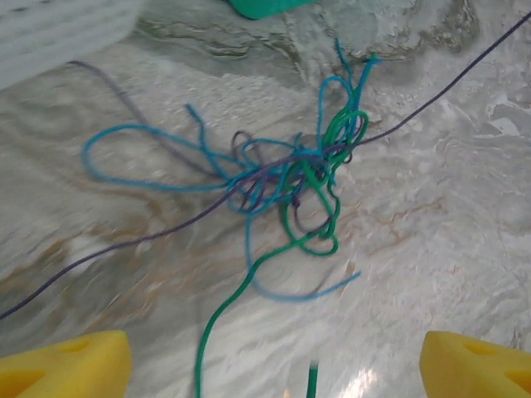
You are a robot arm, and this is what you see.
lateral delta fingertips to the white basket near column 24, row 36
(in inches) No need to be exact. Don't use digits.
Left by four inches
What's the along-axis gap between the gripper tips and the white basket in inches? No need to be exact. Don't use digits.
Four inches
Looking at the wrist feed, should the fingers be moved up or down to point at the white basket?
Up
